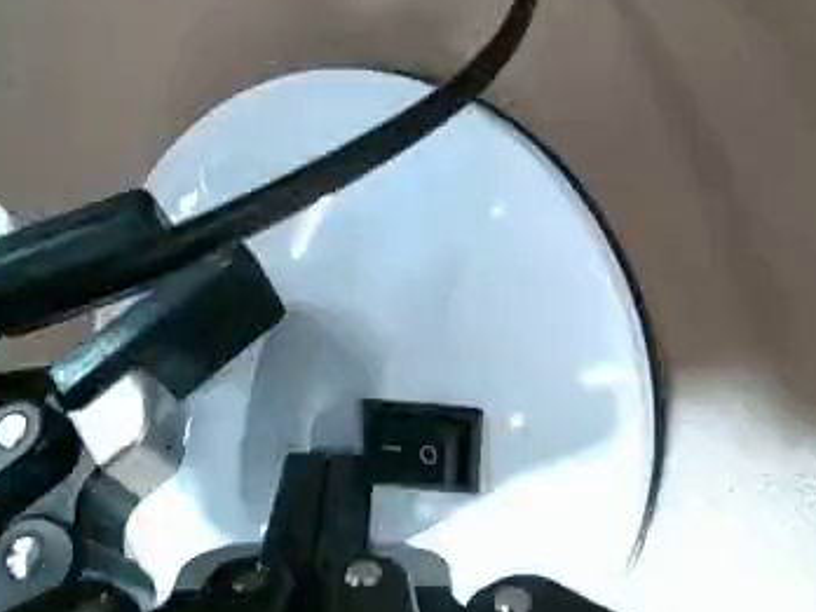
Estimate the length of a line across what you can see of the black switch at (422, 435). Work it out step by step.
True span ≈ 1.6 cm
Edges: (418, 486), (425, 404)
Span in pixels = √((425 - 418)² + (486 - 404)²) = 82 px
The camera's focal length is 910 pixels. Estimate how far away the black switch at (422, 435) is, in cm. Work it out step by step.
Depth = focal length · true span / span in pixels = 910 · 1.6 / 82 = 17.8 cm
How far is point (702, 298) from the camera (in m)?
0.162
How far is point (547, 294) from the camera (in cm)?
17.1
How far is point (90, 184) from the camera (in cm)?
24.9
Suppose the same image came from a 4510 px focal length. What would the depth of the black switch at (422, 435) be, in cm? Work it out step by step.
Depth = focal length · true span / span in pixels = 4510 · 1.6 / 82 = 88.0 cm
